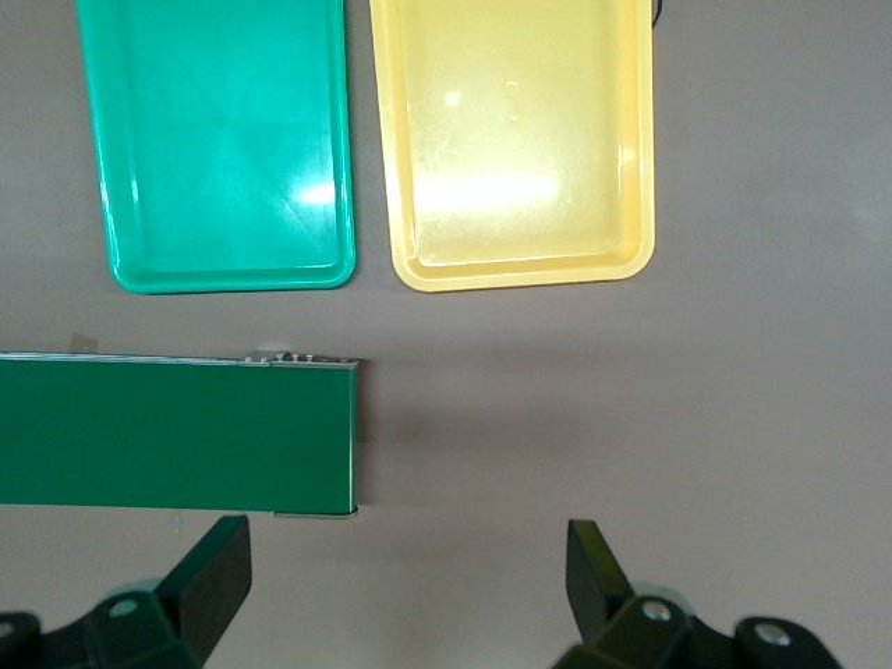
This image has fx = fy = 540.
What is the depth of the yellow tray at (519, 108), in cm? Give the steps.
Actual size ≈ 26.4 cm
Edge pixels: (384, 145), (651, 142)
Size in the image = sqrt((651 - 384)^2 + (145 - 142)^2) = 267 px
Depth = focal length * actual size / size in the image = 540 * 26.4 / 267 = 53.4 cm
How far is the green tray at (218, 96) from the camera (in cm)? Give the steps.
Actual size ≈ 25.1 cm
Edge pixels: (96, 149), (347, 137)
Size in the image = sqrt((347 - 96)^2 + (149 - 137)^2) = 251 px
Depth = focal length * actual size / size in the image = 540 * 25.1 / 251 = 54.0 cm
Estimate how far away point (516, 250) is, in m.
0.569
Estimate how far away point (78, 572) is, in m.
0.618
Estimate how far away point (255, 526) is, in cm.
61.2
